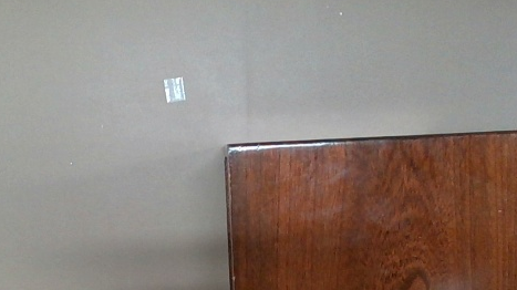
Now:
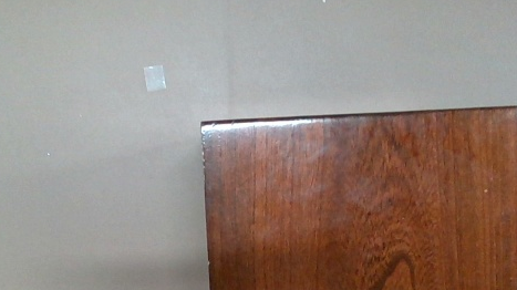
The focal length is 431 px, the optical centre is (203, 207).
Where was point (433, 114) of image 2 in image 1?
[451, 138]
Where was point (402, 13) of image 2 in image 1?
[418, 26]
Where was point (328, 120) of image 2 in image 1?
[349, 143]
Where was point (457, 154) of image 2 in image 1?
[473, 176]
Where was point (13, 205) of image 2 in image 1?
[37, 212]
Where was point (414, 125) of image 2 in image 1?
[432, 148]
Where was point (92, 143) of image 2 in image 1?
[113, 152]
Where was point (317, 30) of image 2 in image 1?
[333, 43]
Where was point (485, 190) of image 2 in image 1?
[499, 211]
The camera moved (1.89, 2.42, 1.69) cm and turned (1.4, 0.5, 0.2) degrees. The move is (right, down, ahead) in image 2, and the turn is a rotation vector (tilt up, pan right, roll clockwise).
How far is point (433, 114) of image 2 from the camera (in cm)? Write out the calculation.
In image 1: (451, 138)
Lens distortion: small
Corrected for the turn = (451, 138) rotated by (-1.4, -0.5, -0.2) degrees = (445, 148)
Parallax in y = 148 - 114 = 34 px
Pixels from centre = 148 - 207 = -59 px
Depth = (focal length × move down - pixels from centre × move ahead) / parallax = (431 × 2.42 - (-59) × 1.69) / 34 = (1043.02 - (-99.71)) / 34 = 1142.73 / 34 = 33.6 cm
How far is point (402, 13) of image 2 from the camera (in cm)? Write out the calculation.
In image 1: (418, 26)
Lens distortion: small
Corrected for the turn = (418, 26) rotated by (-1.4, -0.5, -0.2) degrees = (411, 38)
Parallax in y = 38 - 13 = 25 px
Pixels from centre = 38 - 207 = -169 px
Depth = (focal length × move down - pixels from centre × move ahead) / parallax = (431 × 2.42 - (-169) × 1.69) / 25 = (1043.02 - (-285.61)) / 25 = 1328.63 / 25 = 53.1 cm
